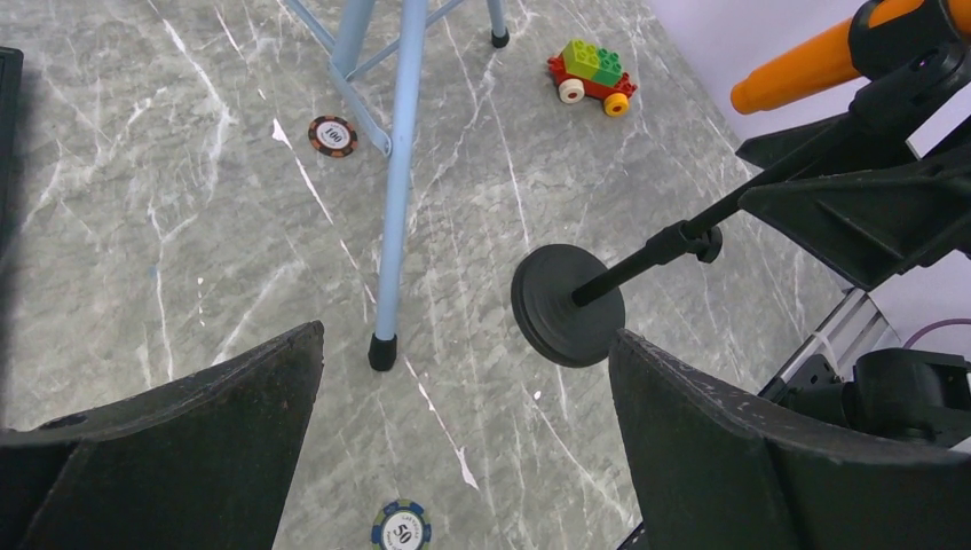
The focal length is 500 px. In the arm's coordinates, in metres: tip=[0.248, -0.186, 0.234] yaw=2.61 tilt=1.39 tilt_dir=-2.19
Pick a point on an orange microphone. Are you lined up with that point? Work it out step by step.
Orange microphone: pixel (811, 69)
Where the gripper would land, going straight down: (332, 441)
Offset right in the picture ~ 0.205 m
Offset up in the picture ~ 0.192 m
Picture right, in the arm's axes = (cos(yaw), sin(yaw)) = (cos(2.61), sin(2.61)) = (-0.862, 0.507)
Picture up, in the arm's axes = (-sin(yaw), cos(yaw)) = (-0.507, -0.862)
Move = offset right * picture right + offset up * picture up = 0.205 * (-0.862, 0.507) + 0.192 * (-0.507, -0.862) = (-0.274, -0.062) m
Goal = tip + move = (0.248, -0.186) + (-0.274, -0.062) = (-0.026, -0.248) m
Distance to move = sqrt((-0.274)**2 + (-0.062)**2) = 0.281 m
Lined up (within 0.02 m)? 0.281 >= 0.02, so no
